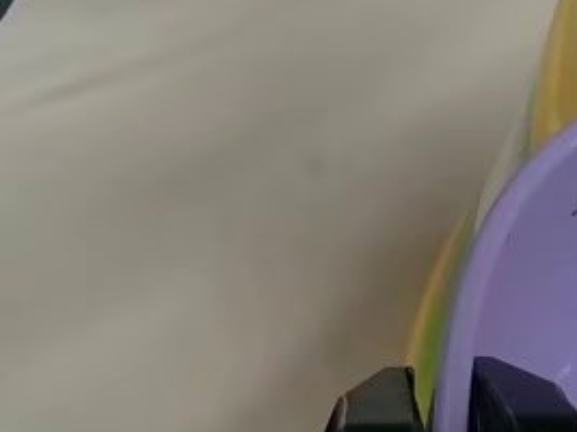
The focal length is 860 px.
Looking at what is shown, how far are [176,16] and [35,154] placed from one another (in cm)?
8.9

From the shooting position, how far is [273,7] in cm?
37.0

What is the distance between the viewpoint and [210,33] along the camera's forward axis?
355 mm

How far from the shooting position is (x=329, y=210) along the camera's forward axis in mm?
303

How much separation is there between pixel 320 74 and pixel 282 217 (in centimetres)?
7.5

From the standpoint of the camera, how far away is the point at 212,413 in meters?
0.250

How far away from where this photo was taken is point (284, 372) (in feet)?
0.854

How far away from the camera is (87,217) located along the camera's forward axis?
292mm

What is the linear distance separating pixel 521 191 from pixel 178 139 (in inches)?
9.26

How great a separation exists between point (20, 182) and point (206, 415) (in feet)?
0.347

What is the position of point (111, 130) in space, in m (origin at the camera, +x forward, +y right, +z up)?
(0.317, -0.061, 0.029)

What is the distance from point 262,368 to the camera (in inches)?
10.27

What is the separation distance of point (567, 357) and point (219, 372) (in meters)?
0.154

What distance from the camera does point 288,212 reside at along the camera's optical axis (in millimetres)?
300

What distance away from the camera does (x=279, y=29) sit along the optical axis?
361mm

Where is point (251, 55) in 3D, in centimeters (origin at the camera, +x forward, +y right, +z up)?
(35.0, -1.3, 6.3)

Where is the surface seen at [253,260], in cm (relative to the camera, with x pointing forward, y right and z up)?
(28.7, -1.1, -1.5)
